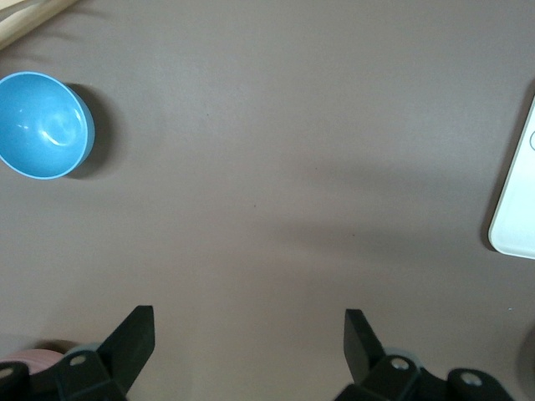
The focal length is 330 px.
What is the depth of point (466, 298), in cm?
51.3
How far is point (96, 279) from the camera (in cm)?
51.6
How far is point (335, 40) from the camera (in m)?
0.434
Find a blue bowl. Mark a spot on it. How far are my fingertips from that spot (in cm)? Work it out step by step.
Where the fingertips would meet: at (249, 326), depth ≈ 16.4 cm
Blue bowl: at (47, 127), depth ≈ 45.1 cm
Forward = object depth - fingertip depth = 45.1 - 16.4 = 28.7 cm
Right of the fingertips ≈ -30.2 cm
Down from the fingertips ≈ -17.0 cm
Straight-line distance = sqrt(forward^2 + right^2 + down^2) = sqrt(28.7^2 + (-30.2)^2 + (-17.0)^2) = 45.0 cm
